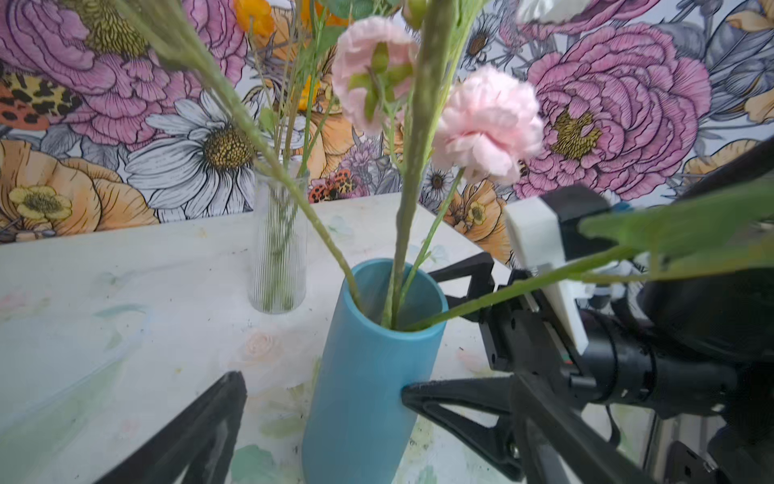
In gripper-forward terms, how far away is the slightly soft green stem near [444, 316] from the tips? Answer in a sentence.
Answer: The slightly soft green stem near [444, 316] lies ahead of the gripper tips, along the gripper axis, by 0.063 m.
In gripper-forward terms, how far away is the vase near [278, 278] from the tips? Answer in a sentence.
Answer: The vase near [278, 278] lies ahead of the gripper tips, along the gripper axis, by 0.262 m.
Is the slightly soft green stem near [444, 316] located on the left relative to the gripper in this image?
Answer: no
How far is the vase near [278, 278] laterally from where the fingertips are? Answer in a sentence.
Answer: With respect to the gripper tips, the lateral displacement of the vase near [278, 278] is 0.138 m to the left.
